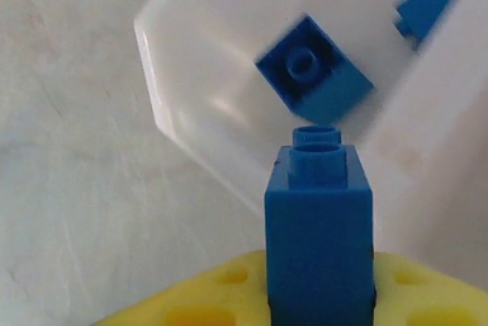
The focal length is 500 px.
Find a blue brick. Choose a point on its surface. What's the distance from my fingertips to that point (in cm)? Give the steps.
Where the fingertips would meet: pixel (320, 281), depth ~ 9.3 cm
Blue brick: pixel (318, 220), depth ~ 7.2 cm
Ahead = object depth - fingertip depth = 7.2 - 9.3 = -2.1 cm
Right of the fingertips ~ -0.1 cm
Down from the fingertips ~ -1.7 cm
Total distance = sqrt(ahead**2 + right**2 + down**2) = sqrt((-2.1)**2 + (-0.1)**2 + (-1.7)**2) = 2.7 cm
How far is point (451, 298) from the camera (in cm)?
7.2
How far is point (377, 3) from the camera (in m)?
0.249
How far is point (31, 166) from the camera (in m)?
0.317
